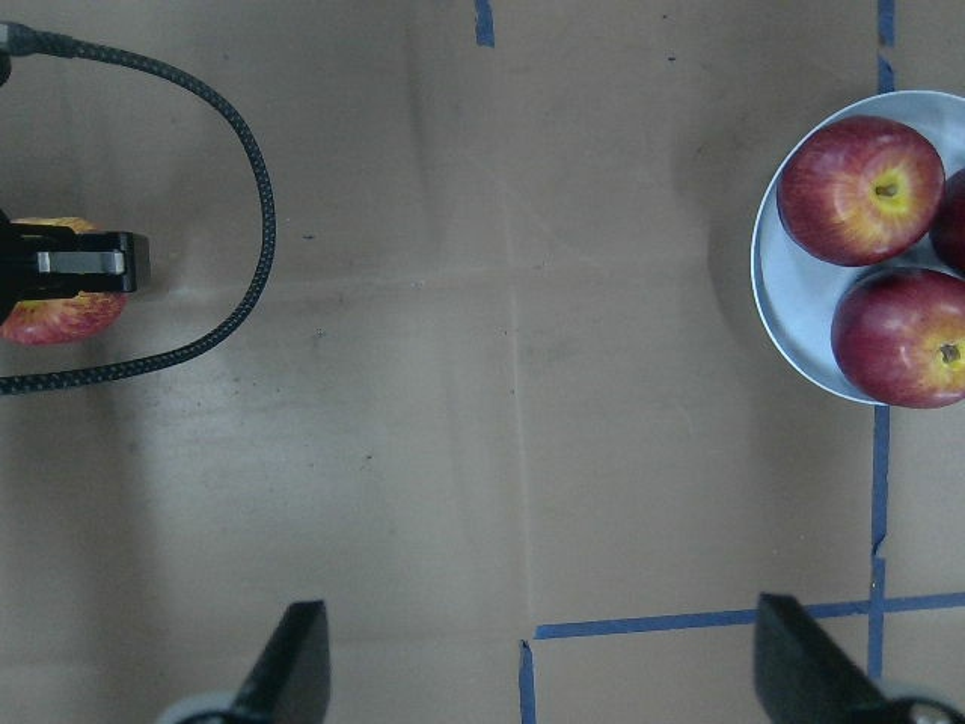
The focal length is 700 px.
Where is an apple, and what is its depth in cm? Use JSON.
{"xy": [860, 189], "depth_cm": 35.6}
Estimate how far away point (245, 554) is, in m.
0.458
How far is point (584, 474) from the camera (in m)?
0.453
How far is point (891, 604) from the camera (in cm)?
47.0
